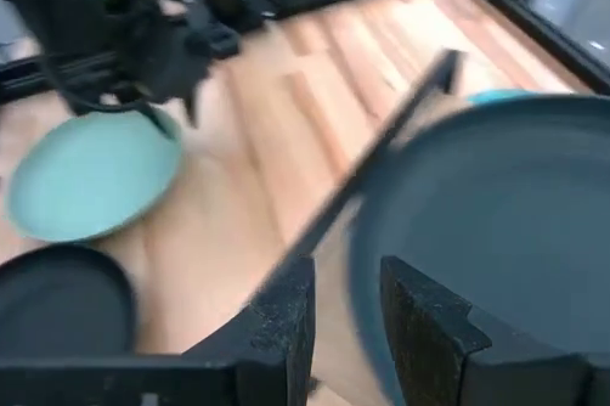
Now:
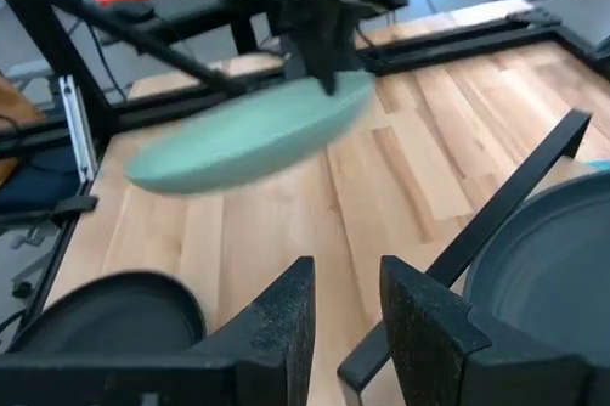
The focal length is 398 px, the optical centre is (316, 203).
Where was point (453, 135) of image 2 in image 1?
[361, 74]
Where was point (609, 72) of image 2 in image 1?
[500, 2]
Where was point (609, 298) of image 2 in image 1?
[467, 217]
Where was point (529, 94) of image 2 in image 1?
[430, 27]
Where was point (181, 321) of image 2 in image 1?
[109, 289]
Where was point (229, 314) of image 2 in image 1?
[157, 275]
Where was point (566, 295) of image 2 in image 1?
[433, 220]
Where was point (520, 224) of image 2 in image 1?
[395, 161]
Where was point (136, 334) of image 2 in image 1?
[64, 309]
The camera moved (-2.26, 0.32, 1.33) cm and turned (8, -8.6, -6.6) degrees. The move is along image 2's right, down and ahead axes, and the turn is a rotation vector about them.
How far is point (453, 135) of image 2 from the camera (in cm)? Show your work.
Same point in image 1: (361, 74)
Lens distortion: small
With the camera's turn undone = (361, 74) rotated by (-8, 8.6, 6.6) degrees = (432, 139)
Disparity in x = 432 - 453 = -21 px
Pixels from centre = 432 - 316 = 116 px
Depth = (focal length * move right - pixels from centre * move ahead) / disparity = (398 * (-2.26) - 116 * 1.33) / (-21) = (-899.48 - 154.28) / (-21) = -1053.76 / (-21) = 50.2 cm
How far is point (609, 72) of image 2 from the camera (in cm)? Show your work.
Same point in image 1: (500, 2)
Lens distortion: small
With the camera's turn undone = (500, 2) rotated by (-8, 8.6, 6.6) degrees = (585, 79)
Disparity in x = 585 - 609 = -24 px
Pixels from centre = 585 - 316 = 269 px
Depth = (focal length * move right - pixels from centre * move ahead) / disparity = (398 * (-2.26) - 269 * 1.33) / (-24) = (-899.48 - 357.77) / (-24) = -1257.25 / (-24) = 52.4 cm
